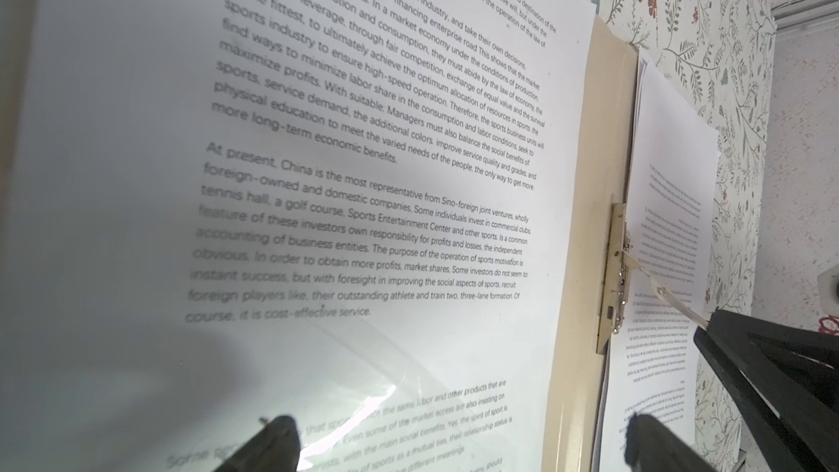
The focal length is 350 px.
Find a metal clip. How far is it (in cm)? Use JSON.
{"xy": [617, 273], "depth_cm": 24.5}
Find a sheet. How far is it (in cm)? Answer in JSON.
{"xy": [287, 219], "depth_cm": 11.2}
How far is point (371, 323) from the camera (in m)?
0.133
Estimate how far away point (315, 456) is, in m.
0.122
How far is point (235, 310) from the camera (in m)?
0.104
